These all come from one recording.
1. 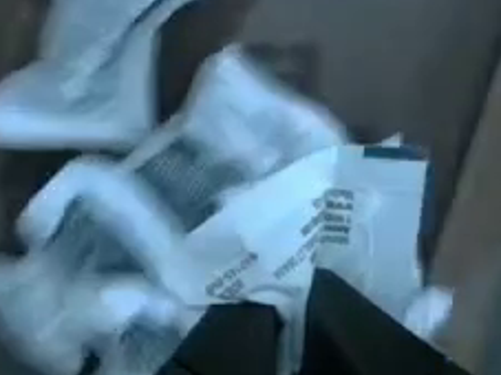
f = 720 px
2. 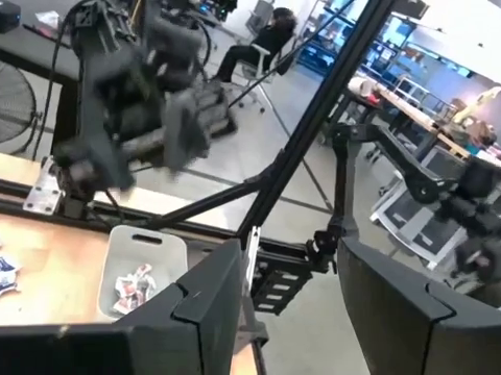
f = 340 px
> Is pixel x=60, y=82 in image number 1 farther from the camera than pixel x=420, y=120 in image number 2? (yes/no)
No.
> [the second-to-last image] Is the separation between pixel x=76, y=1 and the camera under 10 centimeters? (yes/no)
No.
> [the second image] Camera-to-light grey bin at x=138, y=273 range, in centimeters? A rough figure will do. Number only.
63
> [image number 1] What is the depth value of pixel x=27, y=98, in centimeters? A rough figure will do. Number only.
15
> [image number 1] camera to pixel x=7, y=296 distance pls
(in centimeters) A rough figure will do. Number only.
16
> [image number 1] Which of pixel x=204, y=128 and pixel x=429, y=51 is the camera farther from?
pixel x=429, y=51
